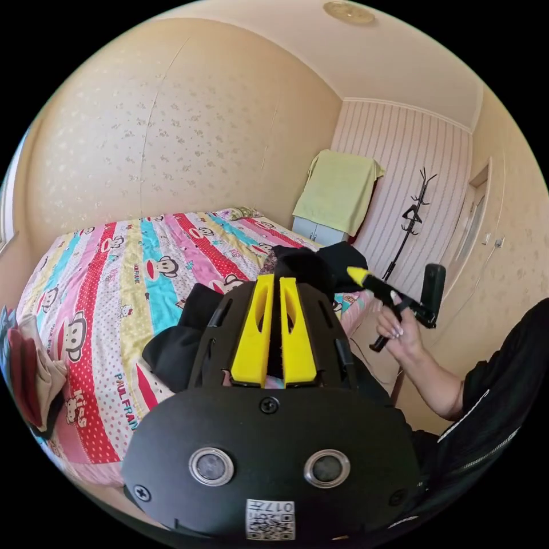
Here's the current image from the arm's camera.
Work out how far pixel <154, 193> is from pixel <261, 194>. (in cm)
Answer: approx. 146.6 cm
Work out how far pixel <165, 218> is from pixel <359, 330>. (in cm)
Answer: approx. 267.0 cm
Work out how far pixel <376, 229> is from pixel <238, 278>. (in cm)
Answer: approx. 281.7 cm
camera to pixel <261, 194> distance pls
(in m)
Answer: approx. 2.211 m
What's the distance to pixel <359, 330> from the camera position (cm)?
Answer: approx. 188.0 cm
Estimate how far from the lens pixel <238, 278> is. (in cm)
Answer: approx. 86.2 cm
